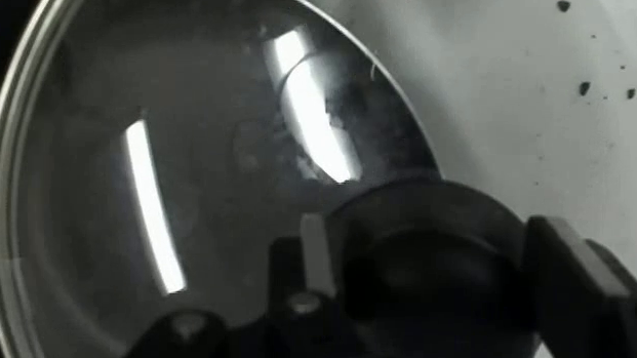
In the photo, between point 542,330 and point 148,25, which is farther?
point 148,25

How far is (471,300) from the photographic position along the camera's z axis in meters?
0.154

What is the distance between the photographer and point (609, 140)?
373mm

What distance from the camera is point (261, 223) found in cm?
21.5

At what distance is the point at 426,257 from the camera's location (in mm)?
156

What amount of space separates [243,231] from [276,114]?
0.114ft

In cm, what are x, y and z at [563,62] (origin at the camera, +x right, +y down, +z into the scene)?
(11.8, -5.7, 36.8)

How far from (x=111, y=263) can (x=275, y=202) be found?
0.053m

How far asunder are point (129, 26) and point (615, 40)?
24.7 centimetres

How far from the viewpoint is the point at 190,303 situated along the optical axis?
0.220 meters

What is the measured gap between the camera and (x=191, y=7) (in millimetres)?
213

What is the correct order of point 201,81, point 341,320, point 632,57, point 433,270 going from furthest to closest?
point 632,57 → point 201,81 → point 433,270 → point 341,320

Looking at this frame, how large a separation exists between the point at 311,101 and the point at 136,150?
53 millimetres

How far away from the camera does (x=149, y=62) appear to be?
0.704 ft

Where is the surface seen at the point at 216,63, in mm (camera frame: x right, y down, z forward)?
(-29, -33, 213)

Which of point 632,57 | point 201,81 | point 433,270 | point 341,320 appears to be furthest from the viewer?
point 632,57

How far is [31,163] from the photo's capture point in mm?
219

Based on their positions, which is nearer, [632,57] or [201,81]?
[201,81]

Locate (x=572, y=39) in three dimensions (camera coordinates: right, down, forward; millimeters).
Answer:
(122, -67, 366)

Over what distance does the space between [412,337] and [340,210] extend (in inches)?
1.36

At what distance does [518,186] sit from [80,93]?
0.782 feet

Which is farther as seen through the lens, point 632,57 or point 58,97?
point 632,57

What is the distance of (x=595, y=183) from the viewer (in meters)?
0.377
